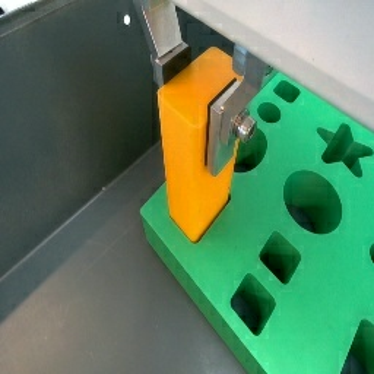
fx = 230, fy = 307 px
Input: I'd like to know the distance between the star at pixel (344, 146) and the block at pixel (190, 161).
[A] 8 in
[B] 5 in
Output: [A] 8 in
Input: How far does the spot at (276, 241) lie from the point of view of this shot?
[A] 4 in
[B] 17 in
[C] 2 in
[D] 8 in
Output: [D] 8 in
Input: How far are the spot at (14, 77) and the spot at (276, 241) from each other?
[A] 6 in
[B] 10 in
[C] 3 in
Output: [B] 10 in
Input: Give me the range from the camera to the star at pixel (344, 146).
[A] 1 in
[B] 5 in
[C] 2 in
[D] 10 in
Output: [D] 10 in
